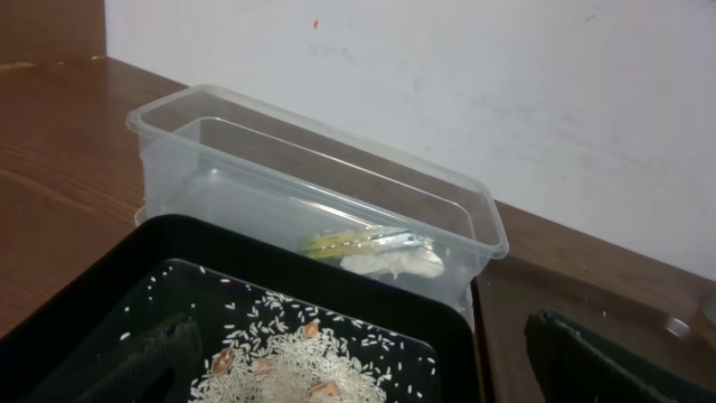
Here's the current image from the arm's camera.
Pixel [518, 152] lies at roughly 57.1 centimeters from the camera.
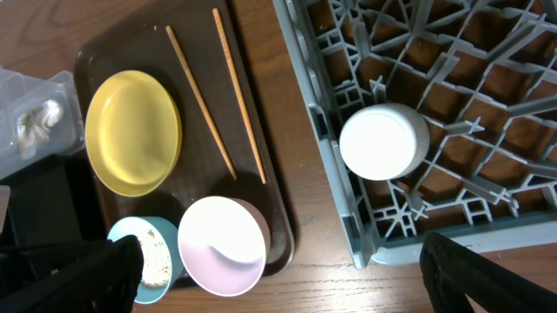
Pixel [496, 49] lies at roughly 25.2 centimeters from the camera.
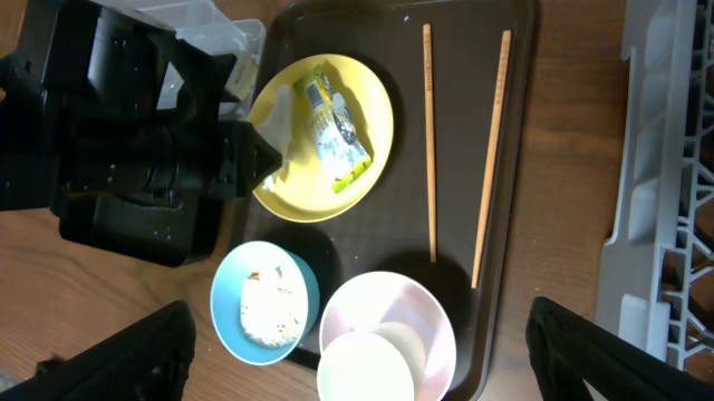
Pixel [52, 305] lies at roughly 56.6 centimeters from the camera.
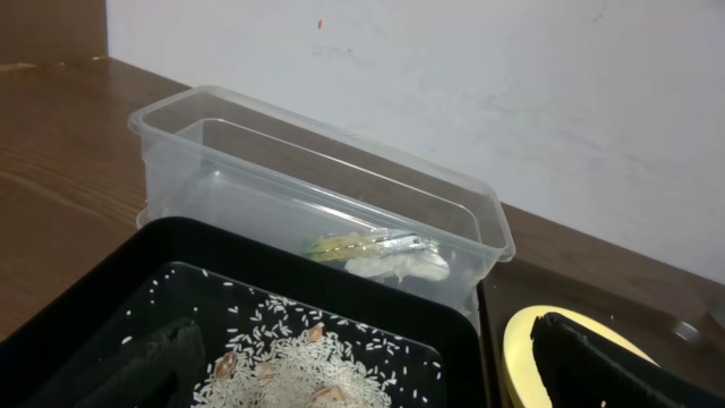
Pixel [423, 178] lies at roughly 38.7 centimeters from the camera.
